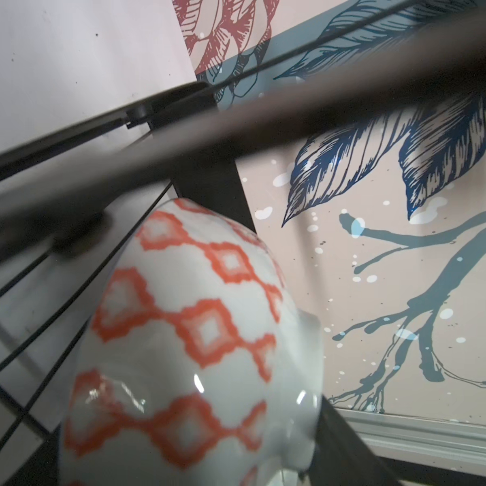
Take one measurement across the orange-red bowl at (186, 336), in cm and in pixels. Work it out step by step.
Real span ~ 6.7 cm
Edge pixels: (84, 342), (320, 342)
Apparent span = 320 - 84 = 236 px
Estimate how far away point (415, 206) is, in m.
0.356
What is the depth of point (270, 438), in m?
0.070
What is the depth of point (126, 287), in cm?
6.7
